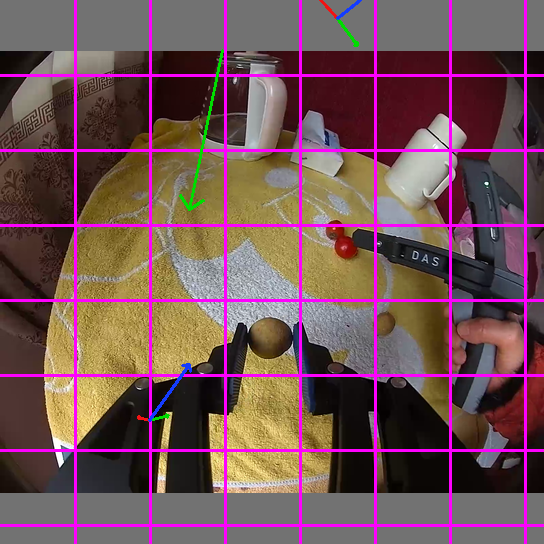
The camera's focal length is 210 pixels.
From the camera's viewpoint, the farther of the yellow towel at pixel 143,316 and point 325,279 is point 325,279.
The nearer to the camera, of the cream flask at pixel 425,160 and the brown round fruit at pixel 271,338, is the brown round fruit.
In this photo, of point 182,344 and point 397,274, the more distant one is point 397,274.
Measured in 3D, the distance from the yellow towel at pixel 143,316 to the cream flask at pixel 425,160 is 0.542 meters.
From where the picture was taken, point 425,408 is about 0.046 meters away.
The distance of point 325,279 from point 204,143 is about 0.301 meters.
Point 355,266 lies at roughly 0.261 meters from the camera.
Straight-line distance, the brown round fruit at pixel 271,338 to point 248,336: 0.013 meters.
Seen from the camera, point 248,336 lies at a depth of 0.116 meters.
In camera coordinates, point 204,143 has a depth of 0.303 meters.
